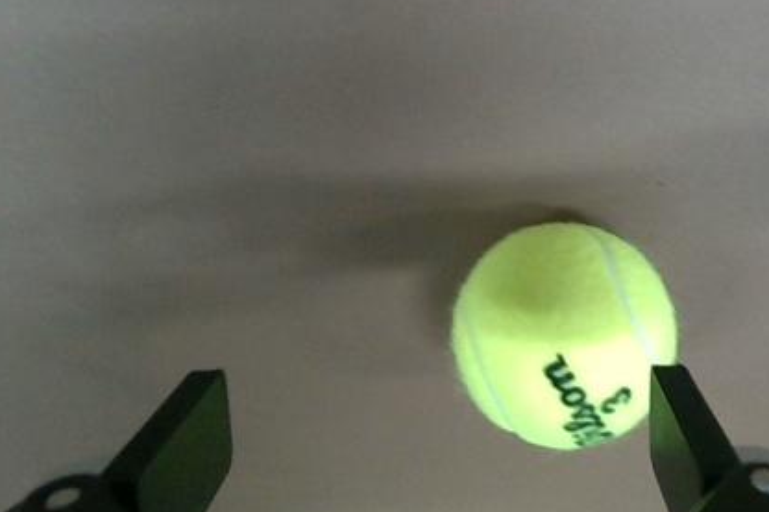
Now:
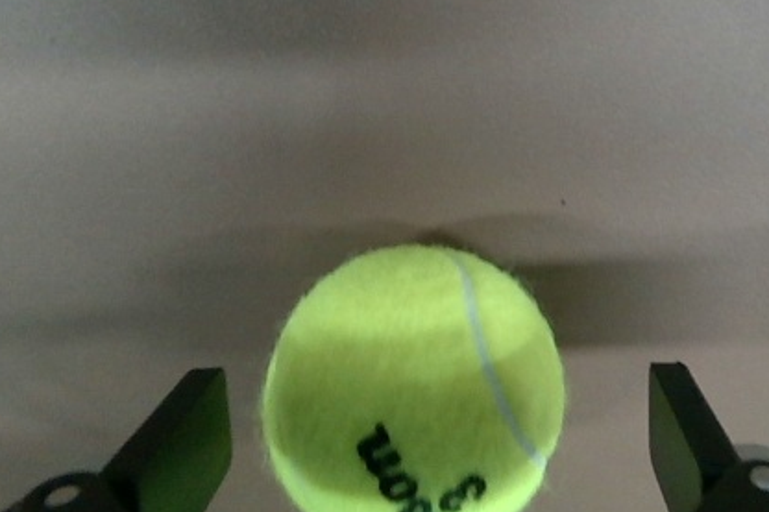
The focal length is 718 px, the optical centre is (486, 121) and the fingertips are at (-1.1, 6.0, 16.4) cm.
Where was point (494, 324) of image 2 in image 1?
[629, 280]
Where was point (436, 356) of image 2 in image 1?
[594, 305]
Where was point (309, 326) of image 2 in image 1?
[494, 286]
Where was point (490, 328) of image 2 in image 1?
[627, 283]
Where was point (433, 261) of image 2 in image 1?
[577, 236]
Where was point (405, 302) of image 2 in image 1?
[566, 267]
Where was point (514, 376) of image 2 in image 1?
[646, 316]
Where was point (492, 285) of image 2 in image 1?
[622, 251]
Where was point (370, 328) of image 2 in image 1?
[543, 286]
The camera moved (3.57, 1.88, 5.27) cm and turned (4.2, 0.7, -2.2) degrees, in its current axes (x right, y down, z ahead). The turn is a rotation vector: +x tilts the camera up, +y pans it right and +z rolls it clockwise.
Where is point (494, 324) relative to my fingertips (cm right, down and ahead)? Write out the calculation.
Match in image 1: (629, 280)
Lens distortion: small
With the camera's turn undone = (629, 280) rotated by (-4.2, -0.7, 2.2) degrees = (615, 341)
Disparity in x = 615 - 494 = 121 px
Pixels from centre = 615 - 486 = 129 px
Depth = (focal length × move right - pixels from centre × move ahead) / disparity = (718 × 3.57 - 129 × 5.27) / 121 = (2563.26 - 679.83) / 121 = 1883.43 / 121 = 15.6 cm
Right of the camera = (x - centre x) × depth / focal length = (494 - 486) × 15.6 / 718 = 0.2 cm
Down from the camera = (y - centre y) × depth / focal length = (324 - 121) × 15.6 / 718 = 4.4 cm
From the fingertips = (right, down, depth) - fingertips = (0.2, 4.4, 15.6) - (-1.1, 6.0, 16.4) = (1.3, -1.6, -0.8) cm
If I closed now, would that point be between the fingertips? maybe
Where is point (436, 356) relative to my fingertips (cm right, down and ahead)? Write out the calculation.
Match in image 1: (594, 305)
Lens distortion: small
With the camera's turn undone = (594, 305) rotated by (-4.2, -0.7, 2.2) degrees = (579, 366)
Disparity in x = 579 - 436 = 143 px
Pixels from centre = 579 - 486 = 93 px
Depth = (focal length × move right - pixels from centre × move ahead) / disparity = (718 × 3.57 - 93 × 5.27) / 143 = (2563.26 - 490.11) / 143 = 2073.15 / 143 = 14.5 cm
Right of the camera = (x - centre x) × depth / focal length = (436 - 486) × 14.5 / 718 = -1.0 cm
Down from the camera = (y - centre y) × depth / focal length = (356 - 121) × 14.5 / 718 = 4.7 cm
From the fingertips = (right, down, depth) - fingertips = (-1.0, 4.7, 14.5) - (-1.1, 6.0, 16.4) = (0.1, -1.3, -1.9) cm
If I closed now, would that point be between the fingertips? maybe
